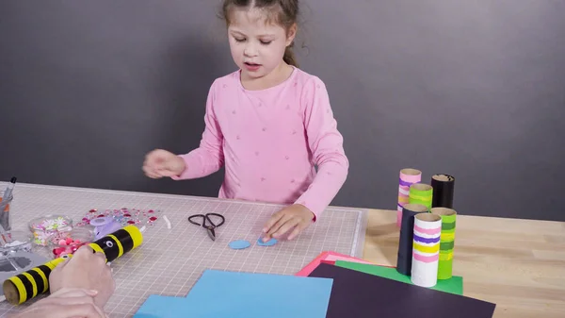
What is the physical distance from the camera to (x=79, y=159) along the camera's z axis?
8.95 ft

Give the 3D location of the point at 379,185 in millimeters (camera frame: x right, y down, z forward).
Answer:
(403, 109, 2488)

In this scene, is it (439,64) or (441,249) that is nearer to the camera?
(441,249)

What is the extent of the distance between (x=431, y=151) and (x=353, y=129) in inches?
12.7

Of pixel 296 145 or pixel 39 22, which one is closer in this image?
pixel 296 145

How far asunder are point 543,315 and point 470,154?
4.87 feet

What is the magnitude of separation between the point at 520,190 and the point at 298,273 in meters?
1.62

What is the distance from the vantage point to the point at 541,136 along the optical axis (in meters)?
2.33

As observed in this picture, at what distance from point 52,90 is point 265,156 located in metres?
1.42

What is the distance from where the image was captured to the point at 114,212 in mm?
1333

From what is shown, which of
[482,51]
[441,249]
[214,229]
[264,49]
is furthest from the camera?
[482,51]

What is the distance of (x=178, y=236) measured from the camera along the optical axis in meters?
1.23

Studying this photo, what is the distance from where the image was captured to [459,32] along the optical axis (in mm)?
2277

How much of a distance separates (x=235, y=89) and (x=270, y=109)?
0.39 feet

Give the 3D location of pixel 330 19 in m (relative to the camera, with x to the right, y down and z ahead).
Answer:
(0.18, -0.54, 2.34)

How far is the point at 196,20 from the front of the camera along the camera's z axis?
8.02 ft

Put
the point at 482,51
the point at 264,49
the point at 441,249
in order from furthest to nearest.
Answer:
the point at 482,51
the point at 264,49
the point at 441,249

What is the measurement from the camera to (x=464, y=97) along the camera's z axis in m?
2.33

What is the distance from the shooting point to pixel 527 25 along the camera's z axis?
88.0 inches

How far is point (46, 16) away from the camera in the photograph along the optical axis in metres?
2.59

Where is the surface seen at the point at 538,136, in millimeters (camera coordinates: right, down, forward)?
(988, -87, 2328)

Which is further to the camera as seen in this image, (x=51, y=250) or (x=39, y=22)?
(x=39, y=22)

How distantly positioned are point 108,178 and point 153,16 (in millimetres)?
755
